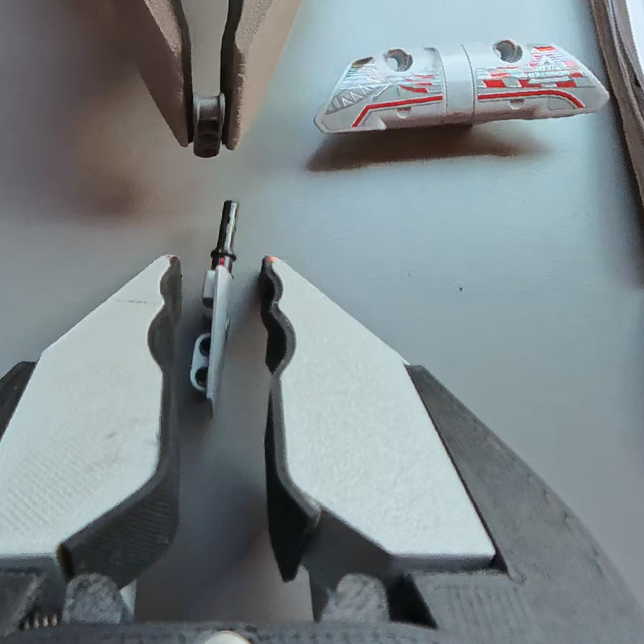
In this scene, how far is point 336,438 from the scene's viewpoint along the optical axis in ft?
0.268

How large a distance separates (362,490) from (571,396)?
4.15 inches

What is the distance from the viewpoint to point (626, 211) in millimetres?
175

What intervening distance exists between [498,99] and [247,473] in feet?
0.423

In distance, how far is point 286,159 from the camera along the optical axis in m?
0.164

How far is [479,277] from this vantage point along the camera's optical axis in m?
0.164

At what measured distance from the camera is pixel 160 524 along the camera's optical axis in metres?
0.070

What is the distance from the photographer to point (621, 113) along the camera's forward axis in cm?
18.3

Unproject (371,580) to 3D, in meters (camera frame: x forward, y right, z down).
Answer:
(0.063, 0.005, 0.030)

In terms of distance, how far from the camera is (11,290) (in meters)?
0.142

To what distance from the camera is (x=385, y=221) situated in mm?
164

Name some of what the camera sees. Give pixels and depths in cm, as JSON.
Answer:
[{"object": "black pin", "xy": [229, 223], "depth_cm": 14.2}]

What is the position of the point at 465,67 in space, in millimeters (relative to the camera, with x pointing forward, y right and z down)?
(160, 40, -74)
